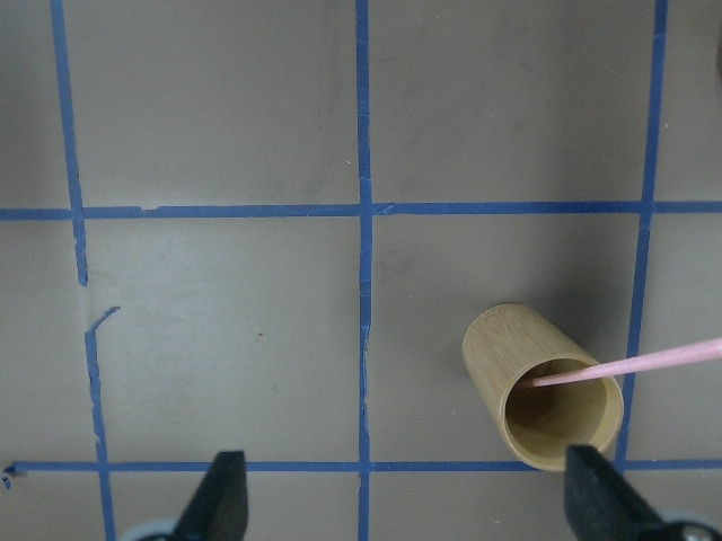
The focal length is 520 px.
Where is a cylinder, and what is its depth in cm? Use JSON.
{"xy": [512, 344], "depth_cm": 37.0}
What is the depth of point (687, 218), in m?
0.44
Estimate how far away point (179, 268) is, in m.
0.45
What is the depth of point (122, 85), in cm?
42.4
